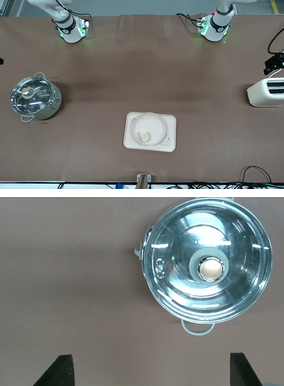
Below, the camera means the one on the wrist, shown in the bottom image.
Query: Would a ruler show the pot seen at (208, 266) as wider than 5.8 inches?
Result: yep
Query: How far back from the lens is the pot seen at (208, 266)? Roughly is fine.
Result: Estimated at 45 centimeters.
